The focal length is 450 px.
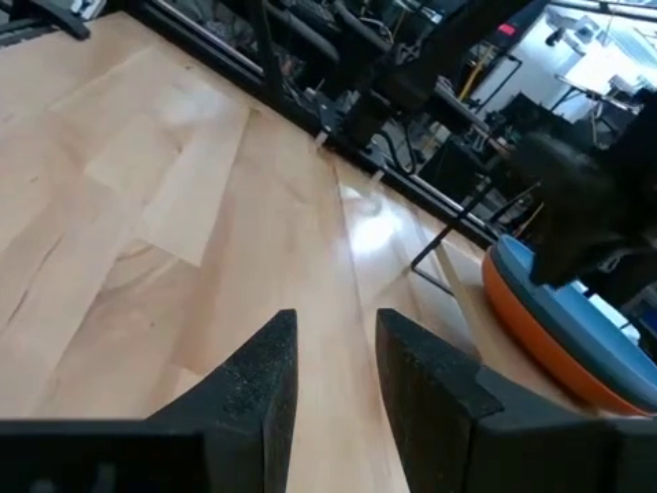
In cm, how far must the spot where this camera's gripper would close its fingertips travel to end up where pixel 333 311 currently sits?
23.1

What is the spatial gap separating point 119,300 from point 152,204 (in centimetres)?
9.4

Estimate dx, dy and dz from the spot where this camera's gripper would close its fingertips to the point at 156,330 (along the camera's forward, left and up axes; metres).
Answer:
(0.109, 0.090, -0.023)

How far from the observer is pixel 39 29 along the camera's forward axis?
37.1 centimetres

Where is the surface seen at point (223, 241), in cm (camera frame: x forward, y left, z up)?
(31.4, 7.5, 0.3)

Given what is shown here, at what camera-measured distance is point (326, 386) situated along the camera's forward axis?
26.9 cm

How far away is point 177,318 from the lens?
0.233 metres

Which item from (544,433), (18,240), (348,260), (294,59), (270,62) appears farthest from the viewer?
(294,59)

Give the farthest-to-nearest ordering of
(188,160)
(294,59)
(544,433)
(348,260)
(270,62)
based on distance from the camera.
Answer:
(294,59), (270,62), (348,260), (188,160), (544,433)

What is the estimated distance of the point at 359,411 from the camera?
272 millimetres

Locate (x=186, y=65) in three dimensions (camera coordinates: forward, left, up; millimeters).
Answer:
(542, 177, 226)

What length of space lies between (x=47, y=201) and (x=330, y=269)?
0.221 meters

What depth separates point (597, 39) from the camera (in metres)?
4.565

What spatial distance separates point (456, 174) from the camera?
4.148 meters

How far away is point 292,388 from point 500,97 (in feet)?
18.370

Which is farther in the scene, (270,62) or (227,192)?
(270,62)

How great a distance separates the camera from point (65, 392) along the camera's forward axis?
0.167 metres

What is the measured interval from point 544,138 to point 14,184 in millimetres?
313

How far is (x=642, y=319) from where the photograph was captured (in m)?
3.957

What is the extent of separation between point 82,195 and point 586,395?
0.387 m

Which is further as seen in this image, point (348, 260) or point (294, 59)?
point (294, 59)

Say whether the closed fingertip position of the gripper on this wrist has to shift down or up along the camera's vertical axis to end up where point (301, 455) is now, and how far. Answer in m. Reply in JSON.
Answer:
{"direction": "down", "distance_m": 0.085}

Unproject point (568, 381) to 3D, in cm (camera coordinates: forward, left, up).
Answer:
(35.3, -18.5, -10.4)

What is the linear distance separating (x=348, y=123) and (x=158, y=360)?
20.66 inches

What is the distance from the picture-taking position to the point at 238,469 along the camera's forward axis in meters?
0.050

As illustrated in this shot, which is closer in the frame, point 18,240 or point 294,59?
point 18,240

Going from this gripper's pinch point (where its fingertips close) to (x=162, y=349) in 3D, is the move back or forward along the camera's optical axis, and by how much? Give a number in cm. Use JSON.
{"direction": "forward", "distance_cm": 10.2}
